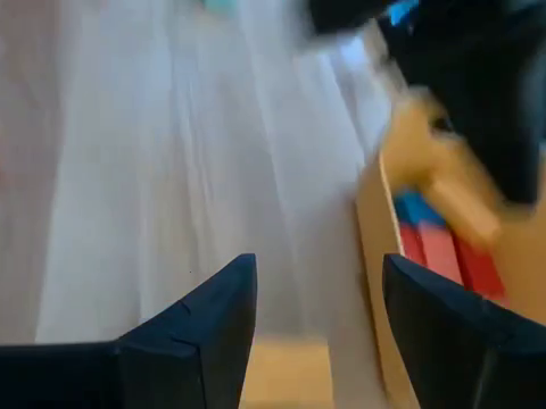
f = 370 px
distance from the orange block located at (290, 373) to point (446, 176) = 20.2cm
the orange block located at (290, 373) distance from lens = 16.8cm
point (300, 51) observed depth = 36.8cm
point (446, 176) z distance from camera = 28.7cm
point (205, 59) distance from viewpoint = 31.0cm
